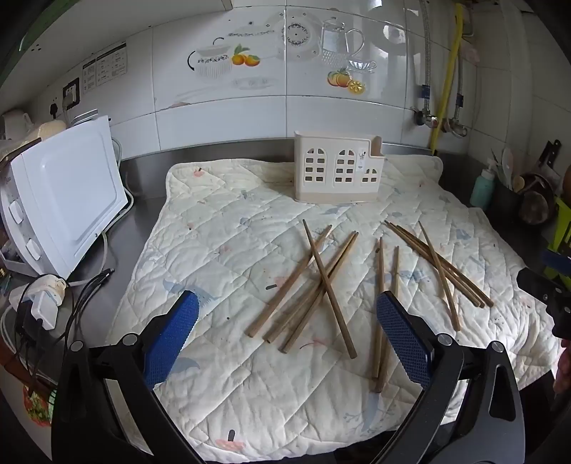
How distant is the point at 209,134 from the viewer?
1.578ft

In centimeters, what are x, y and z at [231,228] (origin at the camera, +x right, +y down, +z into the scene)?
(-10.0, -0.4, 37.9)

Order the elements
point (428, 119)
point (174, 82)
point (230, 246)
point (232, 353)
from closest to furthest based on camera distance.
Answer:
point (232, 353) < point (230, 246) < point (174, 82) < point (428, 119)

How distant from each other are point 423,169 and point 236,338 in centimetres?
64.9

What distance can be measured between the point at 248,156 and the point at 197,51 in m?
0.307

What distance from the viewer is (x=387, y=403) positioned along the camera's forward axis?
144 millimetres

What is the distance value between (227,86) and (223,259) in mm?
395

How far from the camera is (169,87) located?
390 millimetres

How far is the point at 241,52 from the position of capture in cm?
37.4

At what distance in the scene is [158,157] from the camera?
0.476 metres

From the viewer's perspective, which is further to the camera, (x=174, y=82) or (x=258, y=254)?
(x=174, y=82)

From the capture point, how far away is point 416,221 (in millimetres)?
404

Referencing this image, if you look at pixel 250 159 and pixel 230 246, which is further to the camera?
pixel 250 159

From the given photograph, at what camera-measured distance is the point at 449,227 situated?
0.383 metres

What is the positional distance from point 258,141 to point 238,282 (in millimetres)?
351

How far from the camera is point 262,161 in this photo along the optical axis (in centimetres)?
51.0

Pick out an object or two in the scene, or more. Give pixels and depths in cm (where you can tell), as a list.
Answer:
- teal bottle [481,188]
- white appliance [67,199]
- cream utensil holder [337,171]: 42.5 cm
- white quilted mat [221,250]: 33.2 cm

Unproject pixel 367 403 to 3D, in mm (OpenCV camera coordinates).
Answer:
(73, 160, 148)
